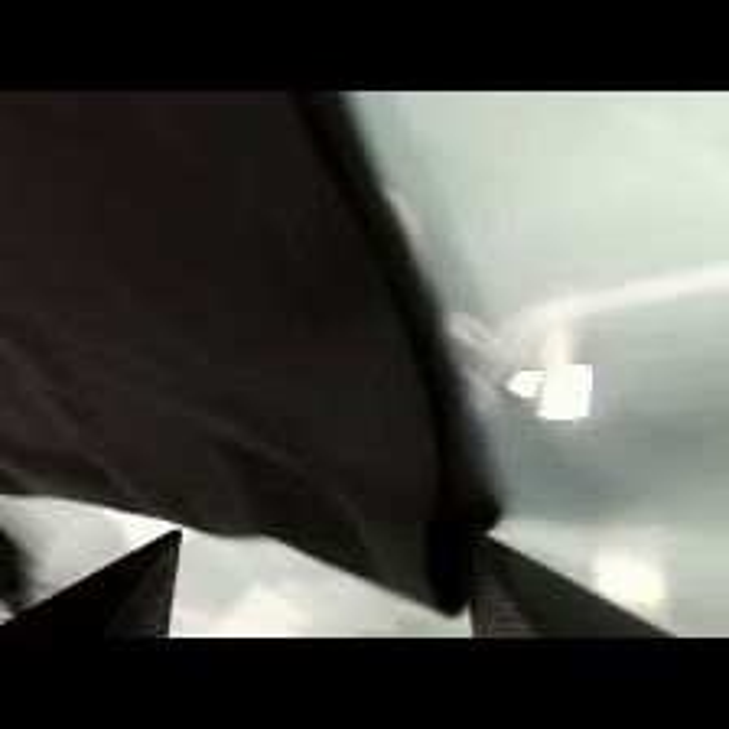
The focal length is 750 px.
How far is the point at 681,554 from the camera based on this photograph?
15.0 centimetres

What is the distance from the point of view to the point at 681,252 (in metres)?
0.109

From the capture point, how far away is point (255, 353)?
0.593 ft

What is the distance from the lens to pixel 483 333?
0.464 feet

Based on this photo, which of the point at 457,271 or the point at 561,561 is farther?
the point at 561,561

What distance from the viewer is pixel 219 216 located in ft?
0.524

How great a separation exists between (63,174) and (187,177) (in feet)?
0.138

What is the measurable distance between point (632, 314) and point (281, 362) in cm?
8.3

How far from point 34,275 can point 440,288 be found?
131 mm

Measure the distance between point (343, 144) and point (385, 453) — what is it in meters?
0.074

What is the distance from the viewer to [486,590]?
0.177 metres

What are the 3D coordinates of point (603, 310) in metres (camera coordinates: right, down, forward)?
(0.047, -0.016, 0.122)

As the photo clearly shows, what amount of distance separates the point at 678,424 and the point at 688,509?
21mm

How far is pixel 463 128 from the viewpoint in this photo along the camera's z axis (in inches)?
4.58

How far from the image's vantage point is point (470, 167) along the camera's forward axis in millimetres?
120

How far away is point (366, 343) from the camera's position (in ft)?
0.519

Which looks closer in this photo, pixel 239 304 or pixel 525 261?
pixel 525 261

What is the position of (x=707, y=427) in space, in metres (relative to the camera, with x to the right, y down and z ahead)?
(0.066, 0.004, 0.126)

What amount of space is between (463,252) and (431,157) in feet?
0.058

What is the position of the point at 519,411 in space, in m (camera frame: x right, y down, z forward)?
(0.041, 0.001, 0.149)

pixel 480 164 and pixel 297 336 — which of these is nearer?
pixel 480 164
